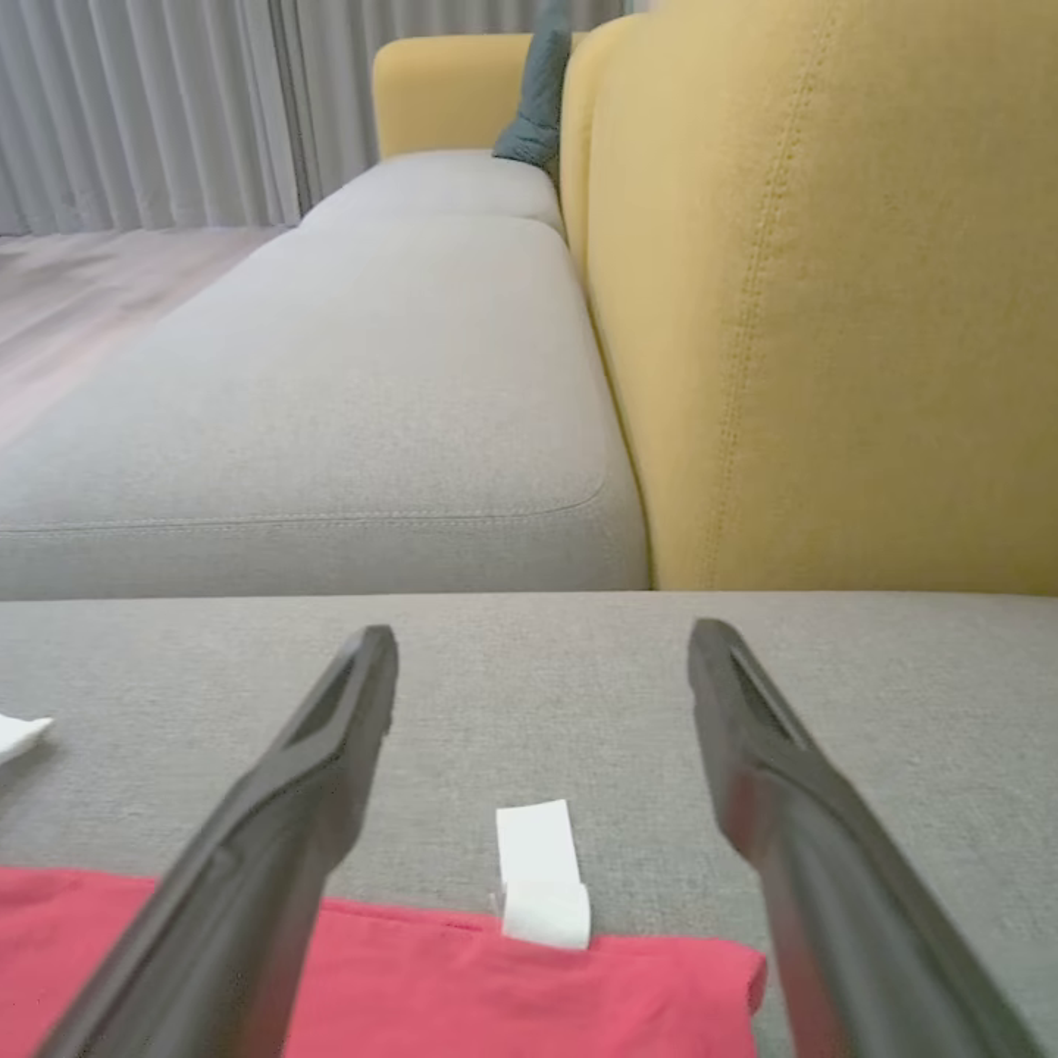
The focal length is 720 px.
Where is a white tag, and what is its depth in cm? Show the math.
Pixel: (542, 889)
Edge pixels: (500, 875), (581, 875)
Size in pixels = 581 - 500 = 81 px
Real size: about 2.6 cm
Distance from the camera = focal length * real size / size in pixels = 720 * 2.6 / 81 = 23.1 cm
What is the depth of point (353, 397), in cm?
61.7
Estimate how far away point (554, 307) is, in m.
0.892
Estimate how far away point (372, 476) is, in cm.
54.1
